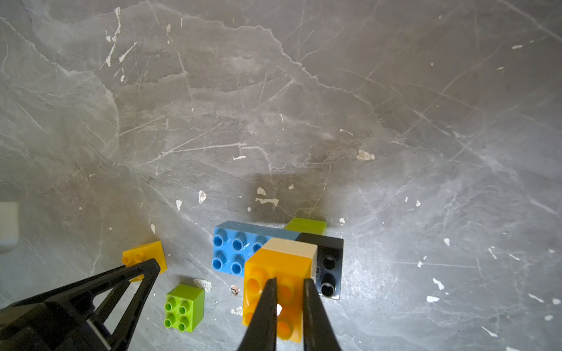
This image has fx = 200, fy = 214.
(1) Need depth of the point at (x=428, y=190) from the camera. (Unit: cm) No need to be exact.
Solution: 15 centimetres
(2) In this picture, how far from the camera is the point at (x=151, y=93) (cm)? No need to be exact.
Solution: 20 centimetres
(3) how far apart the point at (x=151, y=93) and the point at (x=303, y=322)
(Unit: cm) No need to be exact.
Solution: 22 centimetres
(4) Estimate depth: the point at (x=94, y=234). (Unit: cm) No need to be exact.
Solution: 23 centimetres
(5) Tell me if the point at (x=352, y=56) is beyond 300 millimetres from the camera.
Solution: no
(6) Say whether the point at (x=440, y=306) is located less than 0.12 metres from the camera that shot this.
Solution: no
